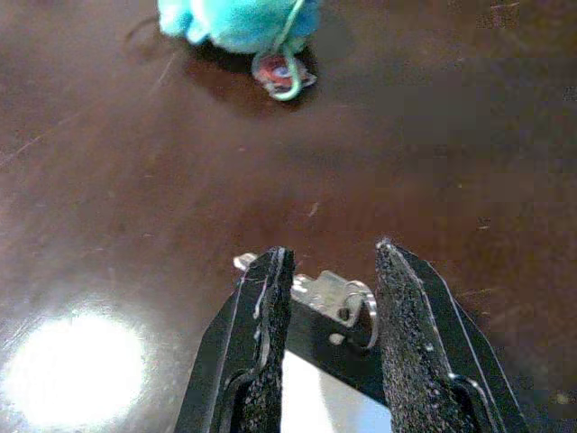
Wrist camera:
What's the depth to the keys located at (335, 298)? The keys located at (335, 298) appears at a camera distance of 132 millimeters.
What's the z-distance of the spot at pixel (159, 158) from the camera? Relative to the camera, the spot at pixel (159, 158) sits at a depth of 171 millimeters.
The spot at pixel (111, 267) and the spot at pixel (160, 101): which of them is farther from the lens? Of the spot at pixel (111, 267) and the spot at pixel (160, 101), the more distant from the viewpoint is the spot at pixel (160, 101).
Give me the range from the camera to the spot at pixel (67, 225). The spot at pixel (67, 225) lies at roughly 156 millimeters from the camera.
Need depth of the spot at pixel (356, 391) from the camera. The range from the camera to the spot at pixel (356, 391) is 119 millimeters.
